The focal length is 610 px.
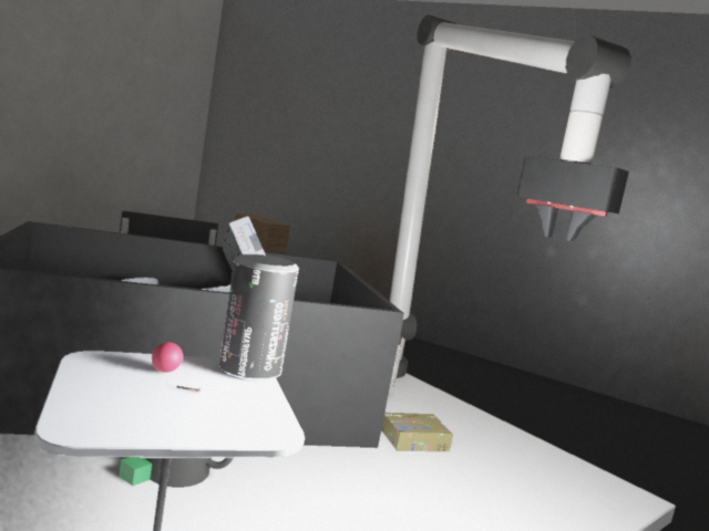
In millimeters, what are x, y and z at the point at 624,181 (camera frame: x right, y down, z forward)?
(374, -116, 847)

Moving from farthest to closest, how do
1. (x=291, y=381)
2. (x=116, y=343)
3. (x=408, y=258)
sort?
1. (x=408, y=258)
2. (x=291, y=381)
3. (x=116, y=343)

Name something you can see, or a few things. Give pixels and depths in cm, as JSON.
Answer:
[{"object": "ball", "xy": [166, 357], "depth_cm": 59.1}, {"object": "block", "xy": [135, 470], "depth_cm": 73.4}, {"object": "can", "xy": [257, 316], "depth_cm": 60.6}, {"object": "box", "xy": [417, 433], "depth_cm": 95.8}]

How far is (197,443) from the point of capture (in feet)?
1.56

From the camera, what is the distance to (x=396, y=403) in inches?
45.40

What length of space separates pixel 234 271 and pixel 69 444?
0.753ft

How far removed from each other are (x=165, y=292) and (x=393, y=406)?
0.51 metres

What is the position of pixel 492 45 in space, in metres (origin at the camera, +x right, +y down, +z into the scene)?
(0.237, -0.379, 1.052)

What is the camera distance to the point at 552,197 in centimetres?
87.5

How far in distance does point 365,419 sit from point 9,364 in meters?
0.50

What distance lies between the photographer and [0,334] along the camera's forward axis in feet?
2.55

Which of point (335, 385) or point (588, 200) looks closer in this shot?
point (588, 200)

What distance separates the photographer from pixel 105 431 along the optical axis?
469mm

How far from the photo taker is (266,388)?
61.0 cm

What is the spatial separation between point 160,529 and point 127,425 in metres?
0.15

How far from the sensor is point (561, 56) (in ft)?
2.94

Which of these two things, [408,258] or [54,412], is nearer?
[54,412]

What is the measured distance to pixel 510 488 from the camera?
0.90 metres
